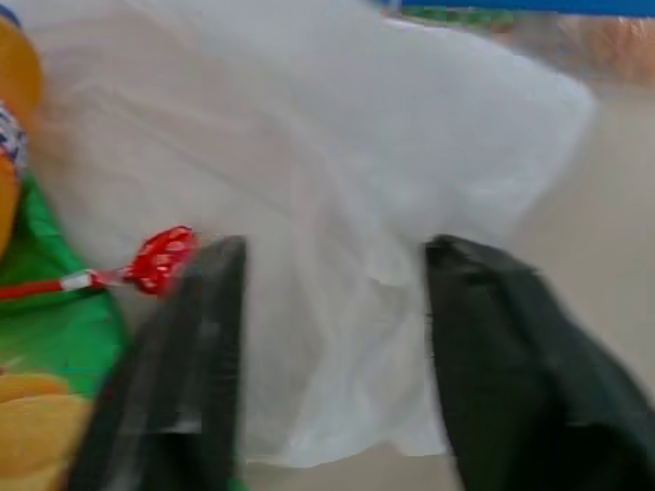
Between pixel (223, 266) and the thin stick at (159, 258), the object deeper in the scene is the thin stick at (159, 258).
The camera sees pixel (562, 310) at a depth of 2.8 inches.
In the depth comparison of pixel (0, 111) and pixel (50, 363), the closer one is pixel (50, 363).
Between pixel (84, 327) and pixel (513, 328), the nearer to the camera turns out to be pixel (513, 328).
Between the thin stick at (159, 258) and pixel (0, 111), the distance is 3.1 inches.
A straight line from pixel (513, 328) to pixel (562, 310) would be 0.3 inches long.
